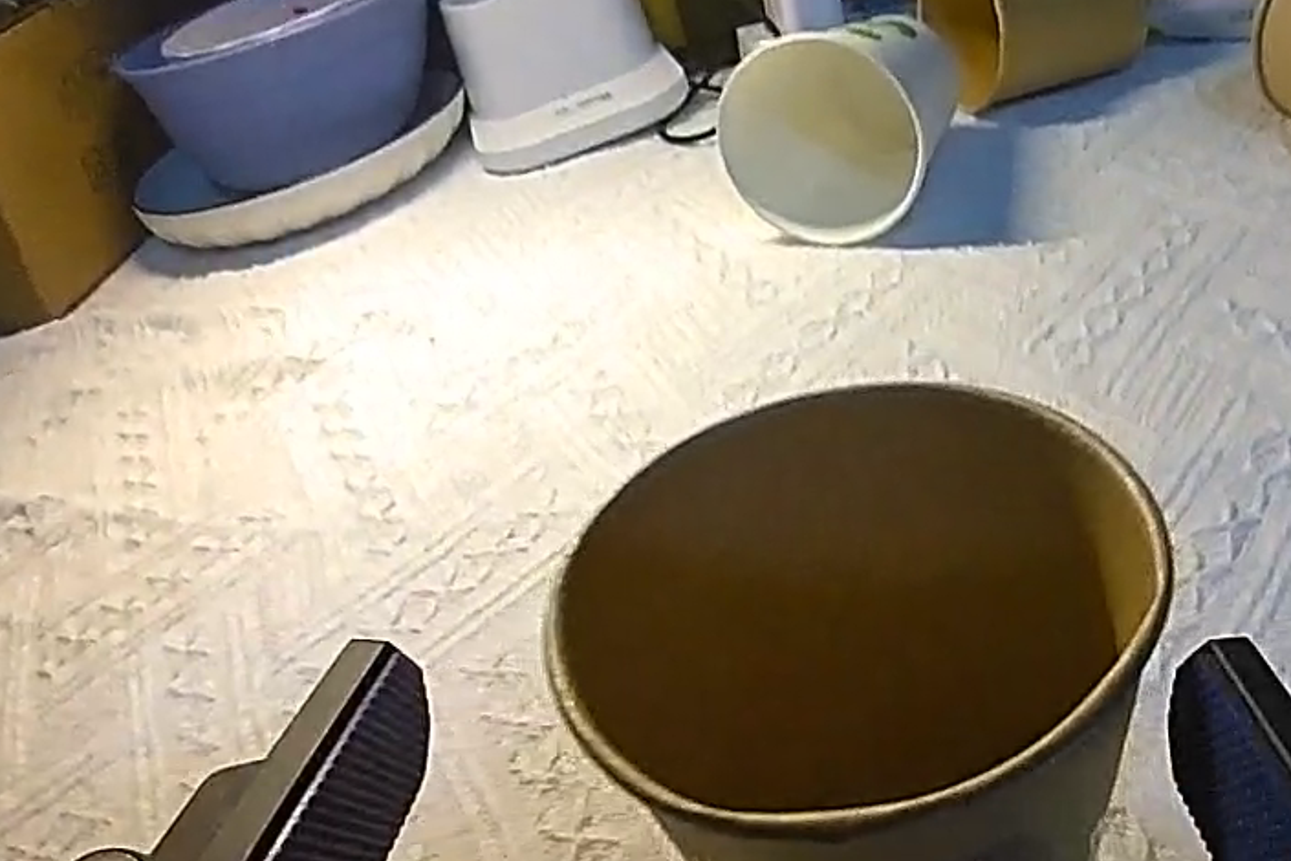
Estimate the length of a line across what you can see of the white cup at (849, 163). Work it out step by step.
Actual size ≈ 7.1 cm
Opposite edges: (820, 31), (867, 240)
Size in pixels = sqrt((867 - 820)^2 + (240 - 31)^2) = 214 px
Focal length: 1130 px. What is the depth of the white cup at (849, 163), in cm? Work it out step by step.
Depth = focal length * actual size / size in pixels = 1130 * 7.1 / 214 = 37.5 cm
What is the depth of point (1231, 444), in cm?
25.3
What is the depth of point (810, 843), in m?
0.103
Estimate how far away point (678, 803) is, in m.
0.105
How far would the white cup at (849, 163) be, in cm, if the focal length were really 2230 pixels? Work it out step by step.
Depth = focal length * actual size / size in pixels = 2230 * 7.1 / 214 = 74.0 cm
